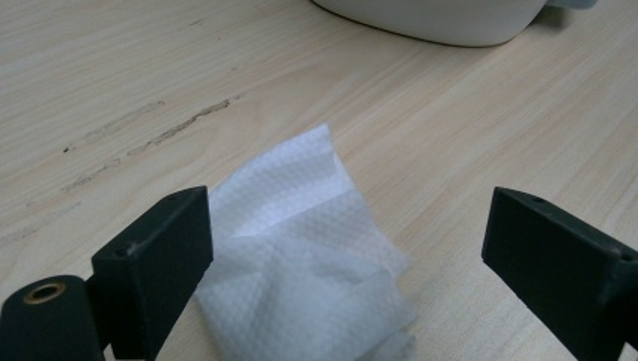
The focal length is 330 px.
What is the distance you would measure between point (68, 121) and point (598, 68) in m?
0.333

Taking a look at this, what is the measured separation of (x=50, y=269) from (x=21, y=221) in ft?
0.102

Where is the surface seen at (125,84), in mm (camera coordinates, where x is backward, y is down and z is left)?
(-196, -58, 117)

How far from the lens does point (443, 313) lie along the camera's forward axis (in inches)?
5.33

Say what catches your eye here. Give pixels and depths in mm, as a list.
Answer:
- crumpled white tissue [301,260]: 134 mm

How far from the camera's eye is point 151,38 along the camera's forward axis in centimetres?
22.0

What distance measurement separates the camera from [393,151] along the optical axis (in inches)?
7.02

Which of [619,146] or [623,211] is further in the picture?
[619,146]

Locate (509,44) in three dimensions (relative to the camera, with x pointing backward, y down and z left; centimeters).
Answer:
(-22.9, -9.7, -13.5)

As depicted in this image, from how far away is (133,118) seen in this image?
18.3 cm

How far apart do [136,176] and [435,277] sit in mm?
151

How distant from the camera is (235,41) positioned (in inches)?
8.66

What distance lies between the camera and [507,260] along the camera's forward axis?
88 mm

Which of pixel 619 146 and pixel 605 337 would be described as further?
pixel 619 146

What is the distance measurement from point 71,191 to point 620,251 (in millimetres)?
203

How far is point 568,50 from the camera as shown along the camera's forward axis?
22.8 centimetres

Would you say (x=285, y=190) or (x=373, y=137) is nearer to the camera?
(x=285, y=190)

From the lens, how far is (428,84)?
0.206m
